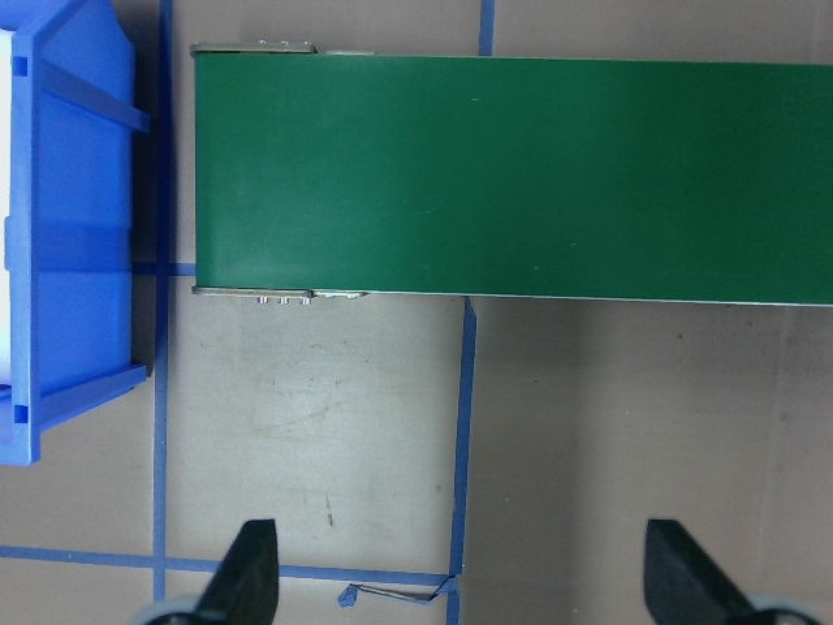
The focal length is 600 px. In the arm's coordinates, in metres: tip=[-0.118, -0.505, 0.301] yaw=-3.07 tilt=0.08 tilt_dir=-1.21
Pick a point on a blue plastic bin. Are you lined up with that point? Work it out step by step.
Blue plastic bin: at (76, 117)
Where the gripper would land: (448, 373)
Error right in the image ≈ -0.228 m
Error up in the image ≈ 0.176 m
Image right, in the arm's axes = (cos(yaw), sin(yaw)) = (cos(-3.07), sin(-3.07)) = (-0.997, -0.072)
Image up, in the arm's axes = (-sin(yaw), cos(yaw)) = (0.072, -0.997)
Move = error right × image right + error up × image up = -0.228 × (-0.997, -0.072) + 0.176 × (0.072, -0.997) = (0.240, -0.159) m
Goal = tip + move = (-0.118, -0.505) + (0.240, -0.159) = (0.122, -0.664) m
Length of the move = √(0.240² + (-0.159)²) = 0.288 m
Lined up (within 0.02 m)? 0.288 ≥ 0.02, so no
